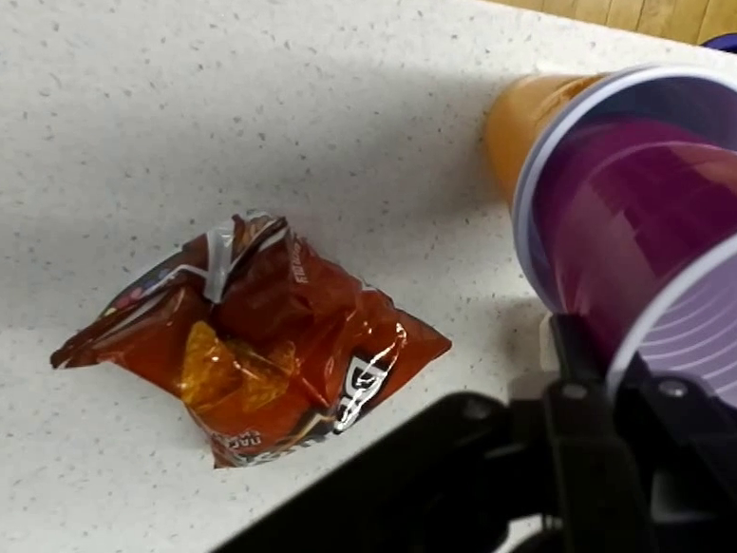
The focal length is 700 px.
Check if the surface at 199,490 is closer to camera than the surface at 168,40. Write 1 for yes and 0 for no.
0
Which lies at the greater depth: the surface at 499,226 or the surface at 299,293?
the surface at 499,226
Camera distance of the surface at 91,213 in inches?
12.9 inches
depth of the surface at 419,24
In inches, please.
12.0 inches
